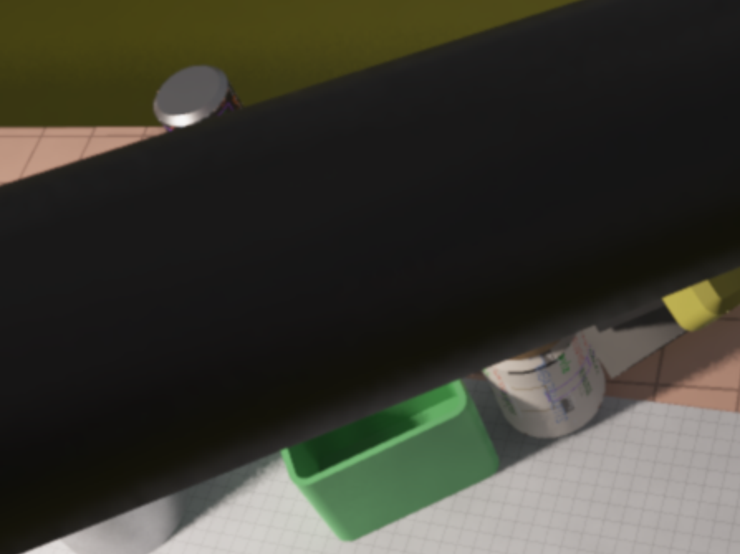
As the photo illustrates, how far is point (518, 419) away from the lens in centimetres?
78.2

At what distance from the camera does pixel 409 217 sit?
0.295 meters

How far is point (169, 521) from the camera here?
2.755 ft

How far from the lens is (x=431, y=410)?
831 mm

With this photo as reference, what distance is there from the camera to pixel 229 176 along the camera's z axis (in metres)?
0.294

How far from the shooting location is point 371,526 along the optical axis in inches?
31.20

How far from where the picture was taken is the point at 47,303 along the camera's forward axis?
10.91 inches

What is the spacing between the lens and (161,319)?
0.921 ft

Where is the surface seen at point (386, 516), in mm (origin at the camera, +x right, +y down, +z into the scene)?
(10, 144, 789)

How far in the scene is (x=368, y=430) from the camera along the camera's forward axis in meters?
0.831
